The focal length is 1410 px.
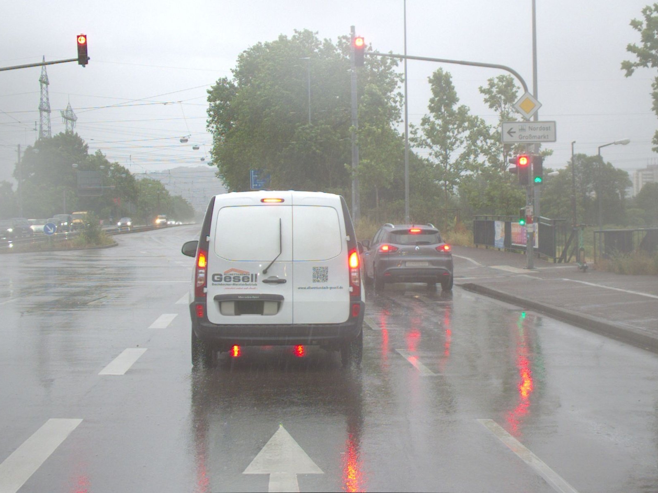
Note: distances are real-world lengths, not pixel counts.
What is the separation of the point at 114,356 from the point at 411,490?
6178 mm

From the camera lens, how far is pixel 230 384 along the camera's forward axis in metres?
13.7

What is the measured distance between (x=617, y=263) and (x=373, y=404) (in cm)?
2290

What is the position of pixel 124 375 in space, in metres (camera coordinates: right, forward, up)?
(-1.97, 13.59, -1.24)

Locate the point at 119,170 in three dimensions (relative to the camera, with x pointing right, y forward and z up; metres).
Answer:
(-2.01, 13.53, 0.72)

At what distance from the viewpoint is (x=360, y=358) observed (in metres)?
13.8

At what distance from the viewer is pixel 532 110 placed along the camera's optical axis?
39.6 meters

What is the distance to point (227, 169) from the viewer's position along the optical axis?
44.9 feet

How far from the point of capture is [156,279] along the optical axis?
13580 millimetres

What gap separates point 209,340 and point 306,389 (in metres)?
1.06

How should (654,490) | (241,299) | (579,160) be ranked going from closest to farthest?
1. (654,490)
2. (241,299)
3. (579,160)

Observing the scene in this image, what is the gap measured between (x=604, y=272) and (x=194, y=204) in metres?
23.0

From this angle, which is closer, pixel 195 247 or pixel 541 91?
pixel 195 247

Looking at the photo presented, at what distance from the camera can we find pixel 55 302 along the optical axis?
64.3 metres

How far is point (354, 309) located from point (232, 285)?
3.96ft

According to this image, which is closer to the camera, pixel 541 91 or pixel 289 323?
pixel 289 323

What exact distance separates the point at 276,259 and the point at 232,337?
0.86 m

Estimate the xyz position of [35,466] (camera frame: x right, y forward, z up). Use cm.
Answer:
(-179, 859, -134)

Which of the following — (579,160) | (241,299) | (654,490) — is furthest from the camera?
(579,160)

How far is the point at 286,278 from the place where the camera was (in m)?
13.6

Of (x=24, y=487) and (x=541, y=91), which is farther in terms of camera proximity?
(x=541, y=91)

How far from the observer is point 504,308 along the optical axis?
39.8 meters

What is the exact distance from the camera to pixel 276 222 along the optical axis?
44.8ft
